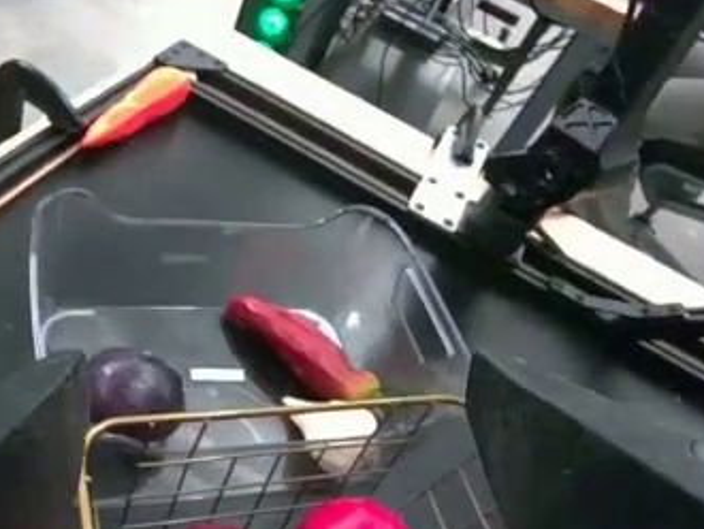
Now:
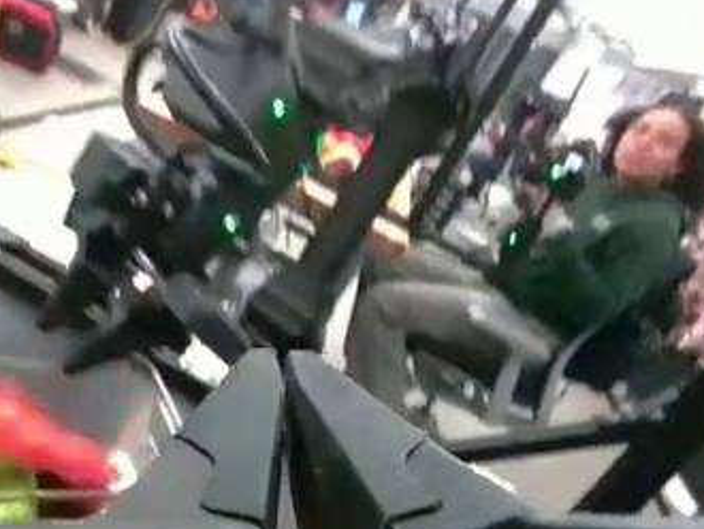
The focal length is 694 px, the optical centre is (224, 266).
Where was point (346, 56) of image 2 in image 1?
moved
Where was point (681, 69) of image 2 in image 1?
out of view
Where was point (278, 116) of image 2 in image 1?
moved
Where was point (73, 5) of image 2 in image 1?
out of view
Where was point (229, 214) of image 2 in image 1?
moved
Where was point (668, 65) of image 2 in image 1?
out of view
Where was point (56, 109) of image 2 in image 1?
out of view
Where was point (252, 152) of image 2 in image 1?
moved
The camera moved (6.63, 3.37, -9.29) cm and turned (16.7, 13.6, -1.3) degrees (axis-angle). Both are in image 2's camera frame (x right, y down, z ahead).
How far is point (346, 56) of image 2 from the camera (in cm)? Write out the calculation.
Same point in image 1: it moved, so can't triangulate
Depth by eye ~ 43.6 cm
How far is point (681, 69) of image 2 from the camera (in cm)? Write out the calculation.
Same point in image 1: out of view, so can't triangulate
Depth by eye ~ 417.5 cm
